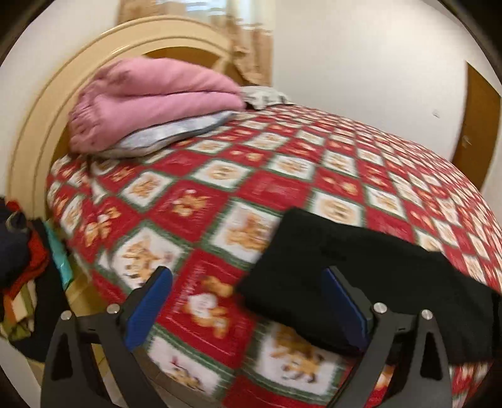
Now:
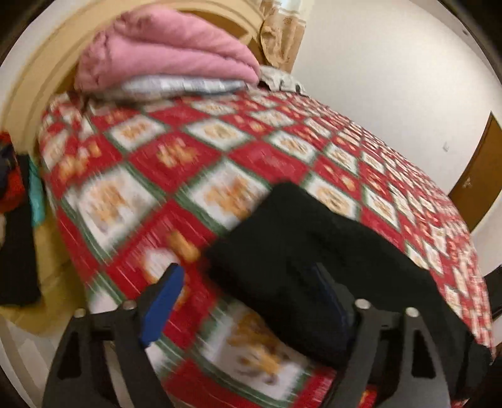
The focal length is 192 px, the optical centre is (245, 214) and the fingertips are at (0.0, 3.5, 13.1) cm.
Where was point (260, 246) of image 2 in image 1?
[281, 273]
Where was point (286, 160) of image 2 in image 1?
[288, 184]
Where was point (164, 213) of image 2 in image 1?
[193, 261]
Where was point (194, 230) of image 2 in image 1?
[223, 270]
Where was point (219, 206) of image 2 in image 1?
[239, 244]
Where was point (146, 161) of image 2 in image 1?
[164, 215]
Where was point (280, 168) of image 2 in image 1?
[284, 194]
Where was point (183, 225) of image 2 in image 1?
[212, 268]
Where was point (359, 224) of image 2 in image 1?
[366, 229]
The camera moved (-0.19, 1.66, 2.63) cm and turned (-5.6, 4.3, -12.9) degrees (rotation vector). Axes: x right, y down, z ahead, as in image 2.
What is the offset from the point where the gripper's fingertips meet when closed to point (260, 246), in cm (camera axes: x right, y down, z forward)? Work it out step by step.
Match in image 1: (281, 273)
Lens distortion: too large to triangulate
Depth by eye ~ 14.1 cm
Right of the camera = (x - centre x) * depth / focal length = (260 - 245) * 14.1 / 192 = 1.1 cm
Down from the camera = (y - centre y) * depth / focal length = (246 - 214) * 14.1 / 192 = 2.4 cm
From the fingertips = (right, down, depth) - fingertips = (1.1, 2.4, 14.1) - (0.0, 3.5, 13.1) = (1.1, -1.1, 1.0) cm
If I closed now, would that point be between the fingertips? maybe
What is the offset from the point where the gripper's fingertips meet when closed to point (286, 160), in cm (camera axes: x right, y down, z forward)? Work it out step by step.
Match in image 1: (288, 184)
Lens distortion: too large to triangulate
Depth by eye ~ 27.3 cm
Right of the camera ~ 6.1 cm
Down from the camera ~ -8.0 cm
From the fingertips = (right, down, depth) - fingertips = (6.1, -8.0, 27.3) - (0.0, 3.5, 13.1) = (6.1, -11.5, 14.2) cm
If I closed now, would that point be between the fingertips? no
